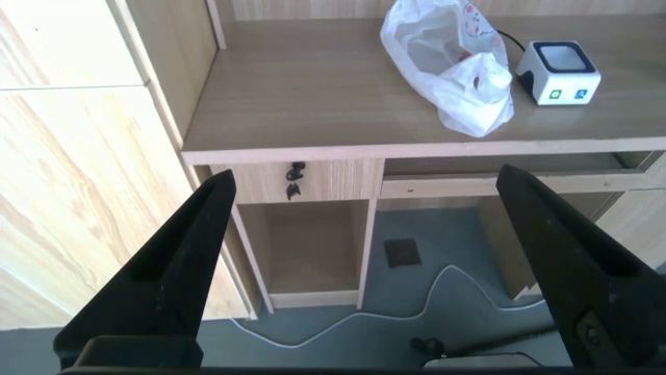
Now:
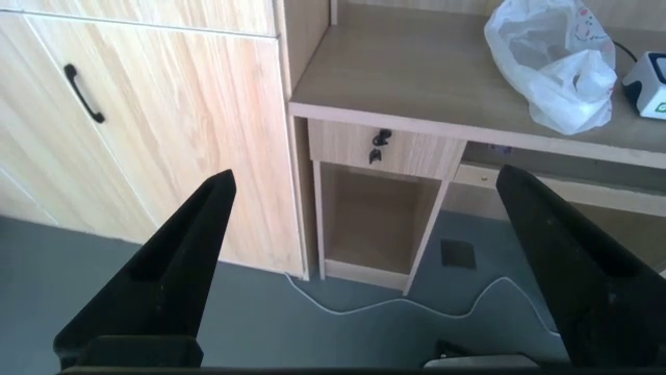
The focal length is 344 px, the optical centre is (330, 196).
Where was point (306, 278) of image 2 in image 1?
[254, 317]
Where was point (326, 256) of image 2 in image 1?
[269, 292]
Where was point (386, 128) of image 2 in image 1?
[298, 161]
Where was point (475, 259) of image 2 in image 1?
[419, 254]
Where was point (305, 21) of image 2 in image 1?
[182, 55]
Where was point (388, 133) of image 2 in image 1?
[302, 165]
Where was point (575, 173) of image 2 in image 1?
[493, 167]
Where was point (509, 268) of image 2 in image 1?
[453, 255]
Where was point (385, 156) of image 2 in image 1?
[304, 188]
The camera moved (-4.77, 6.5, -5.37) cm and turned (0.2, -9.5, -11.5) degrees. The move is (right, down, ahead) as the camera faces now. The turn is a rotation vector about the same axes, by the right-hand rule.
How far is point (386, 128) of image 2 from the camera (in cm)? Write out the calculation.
In image 1: (298, 161)
Lens distortion: small
Without the rotation = (298, 161) rotated by (-0.2, 9.5, 11.5) degrees = (362, 162)
Parallax in y = 162 - 128 = 34 px
Pixels from centre = 162 - 196 = -34 px
Depth = (focal length · move down - pixels from centre · move ahead) / parallax = (344 · 6.5 - (-34) · (-5.37)) / 34 = (2236 - 182.58) / 34 = 2053.42 / 34 = 60.4 cm
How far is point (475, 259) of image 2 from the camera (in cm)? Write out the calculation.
In image 1: (419, 254)
Lens distortion: small
Without the rotation = (419, 254) rotated by (-0.2, 9.5, 11.5) degrees = (468, 282)
Parallax in y = 282 - 259 = 23 px
Pixels from centre = 282 - 196 = 86 px
Depth = (focal length · move down - pixels from centre · move ahead) / parallax = (344 · 6.5 - 86 · (-5.37)) / 23 = (2236 - (-461.82)) / 23 = 2697.82 / 23 = 117.3 cm
